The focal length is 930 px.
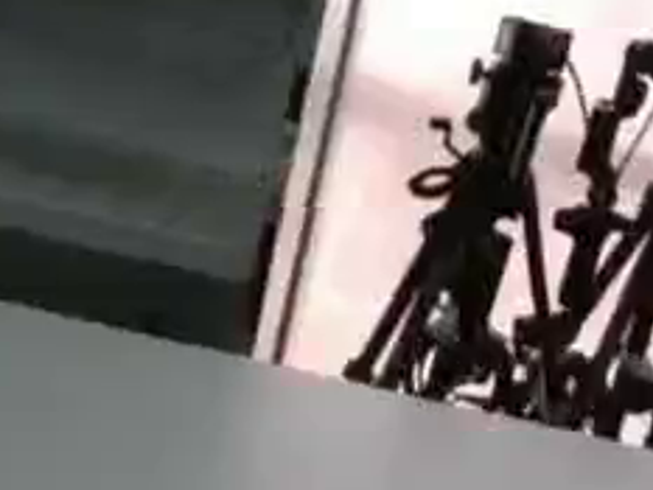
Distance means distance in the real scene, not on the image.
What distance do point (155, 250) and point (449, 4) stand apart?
63.9 cm

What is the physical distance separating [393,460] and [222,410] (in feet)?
0.325

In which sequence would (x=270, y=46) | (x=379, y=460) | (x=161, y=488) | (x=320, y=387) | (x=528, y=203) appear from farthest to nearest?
(x=270, y=46)
(x=528, y=203)
(x=320, y=387)
(x=379, y=460)
(x=161, y=488)

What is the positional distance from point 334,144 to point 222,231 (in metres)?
0.363

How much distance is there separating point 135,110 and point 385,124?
0.365 m

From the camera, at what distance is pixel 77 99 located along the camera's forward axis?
4.712ft

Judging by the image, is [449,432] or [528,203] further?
[528,203]

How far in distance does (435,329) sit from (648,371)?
34.5 centimetres

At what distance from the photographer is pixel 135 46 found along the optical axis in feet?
4.644

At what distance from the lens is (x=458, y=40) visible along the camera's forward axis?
1.475 m

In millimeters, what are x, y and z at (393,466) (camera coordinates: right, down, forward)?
(37, 121, 500)

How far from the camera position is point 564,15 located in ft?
4.998

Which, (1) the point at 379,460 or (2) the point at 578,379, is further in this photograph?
(2) the point at 578,379

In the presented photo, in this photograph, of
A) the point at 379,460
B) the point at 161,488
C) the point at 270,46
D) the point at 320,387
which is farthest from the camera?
the point at 270,46

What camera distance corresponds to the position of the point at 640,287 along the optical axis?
47.92 inches

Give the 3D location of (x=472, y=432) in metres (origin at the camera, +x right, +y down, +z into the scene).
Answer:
(0.091, 0.116, 0.564)

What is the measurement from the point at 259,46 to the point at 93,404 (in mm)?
974

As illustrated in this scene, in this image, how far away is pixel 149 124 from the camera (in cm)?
143.5

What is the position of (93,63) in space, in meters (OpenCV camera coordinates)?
(-0.325, -0.256, 1.425)

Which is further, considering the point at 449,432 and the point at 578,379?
the point at 578,379

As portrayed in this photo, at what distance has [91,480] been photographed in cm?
42.8

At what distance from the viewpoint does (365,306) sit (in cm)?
153.0

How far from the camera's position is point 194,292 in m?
1.444
